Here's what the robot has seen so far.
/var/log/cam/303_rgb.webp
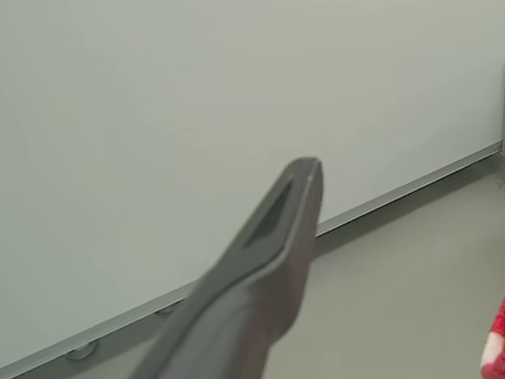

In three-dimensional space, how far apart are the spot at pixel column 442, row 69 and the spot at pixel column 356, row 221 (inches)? 11.1 in
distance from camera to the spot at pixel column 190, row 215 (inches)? 26.2 in
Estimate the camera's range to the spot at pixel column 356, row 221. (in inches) 33.3 in
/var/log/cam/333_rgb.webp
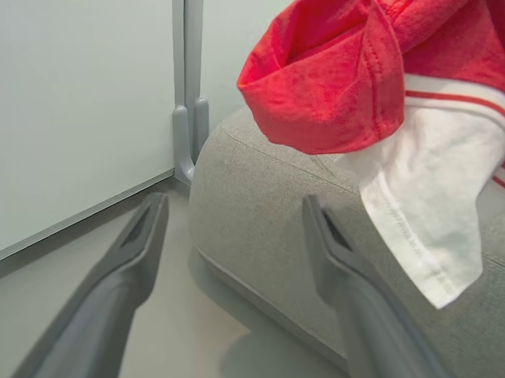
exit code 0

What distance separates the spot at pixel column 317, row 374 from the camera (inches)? 21.1 in
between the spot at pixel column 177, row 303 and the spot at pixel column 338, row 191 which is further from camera the spot at pixel column 177, row 303
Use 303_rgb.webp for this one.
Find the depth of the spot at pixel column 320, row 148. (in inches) 26.8 in
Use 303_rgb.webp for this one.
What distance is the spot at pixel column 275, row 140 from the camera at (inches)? 25.7 in
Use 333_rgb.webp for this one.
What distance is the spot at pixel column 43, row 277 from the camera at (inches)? 23.6 in
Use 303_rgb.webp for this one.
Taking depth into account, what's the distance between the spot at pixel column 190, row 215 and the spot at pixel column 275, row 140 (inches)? 5.0 in
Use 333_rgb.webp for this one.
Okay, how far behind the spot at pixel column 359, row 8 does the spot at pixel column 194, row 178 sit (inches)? 12.6 in
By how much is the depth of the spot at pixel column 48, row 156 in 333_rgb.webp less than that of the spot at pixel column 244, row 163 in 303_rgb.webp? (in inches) 4.3 in
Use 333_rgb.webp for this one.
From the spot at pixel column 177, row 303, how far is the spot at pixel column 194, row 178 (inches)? 9.7 in
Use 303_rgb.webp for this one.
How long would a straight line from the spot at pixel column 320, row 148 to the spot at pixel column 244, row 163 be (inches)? 3.9 in
